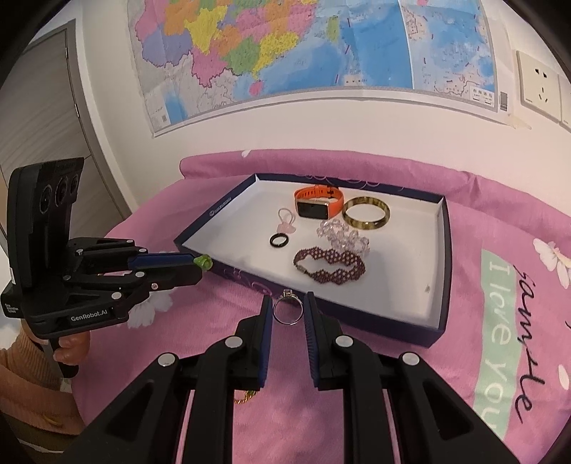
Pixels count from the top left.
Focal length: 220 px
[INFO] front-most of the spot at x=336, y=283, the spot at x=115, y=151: the spot at x=336, y=283
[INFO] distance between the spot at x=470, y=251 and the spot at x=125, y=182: 160.9 centimetres
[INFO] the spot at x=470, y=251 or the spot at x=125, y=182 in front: the spot at x=470, y=251
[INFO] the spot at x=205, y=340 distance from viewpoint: 17.7 centimetres
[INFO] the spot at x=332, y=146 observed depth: 34.5 centimetres
